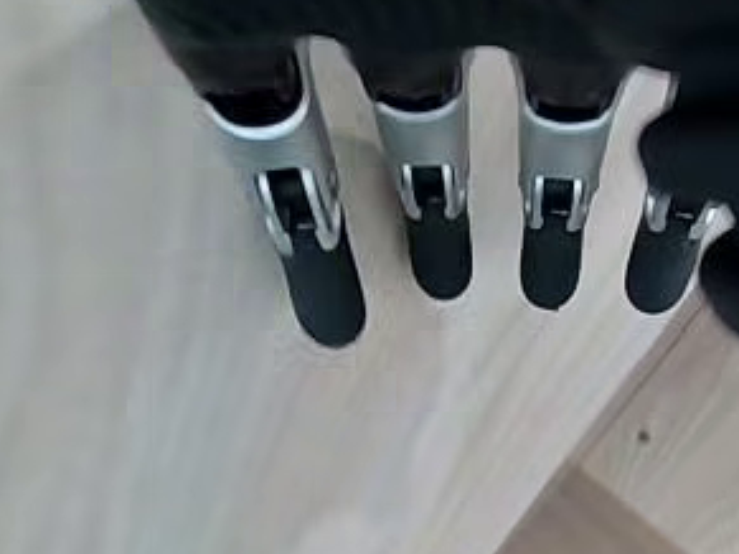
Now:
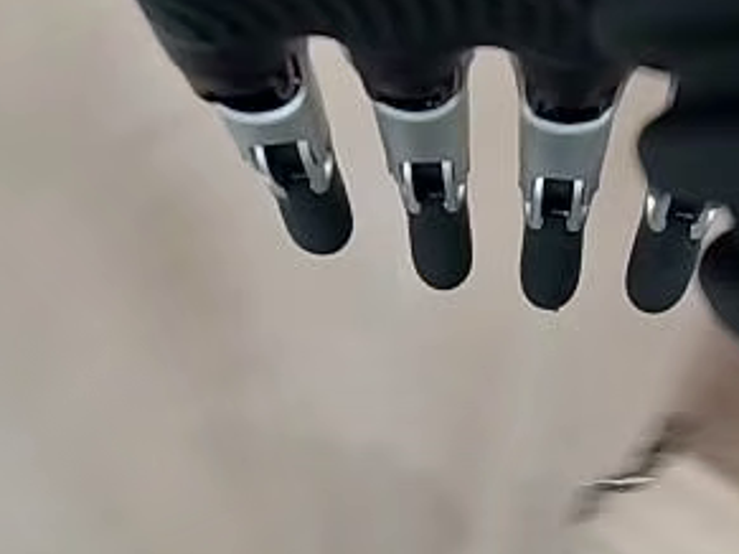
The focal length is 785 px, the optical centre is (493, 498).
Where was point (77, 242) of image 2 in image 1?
out of view
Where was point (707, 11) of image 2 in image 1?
on the gripper
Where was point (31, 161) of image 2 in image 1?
out of view
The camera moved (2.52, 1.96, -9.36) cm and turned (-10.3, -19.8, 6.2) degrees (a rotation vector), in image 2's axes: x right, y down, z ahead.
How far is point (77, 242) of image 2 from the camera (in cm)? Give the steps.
Match in image 1: out of view, so can't triangulate
Estimated depth ≈ 18.9 cm
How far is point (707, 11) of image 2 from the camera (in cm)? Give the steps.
Match in image 1: it moves with the camera, so can't triangulate
Estimated depth ≈ 5.7 cm
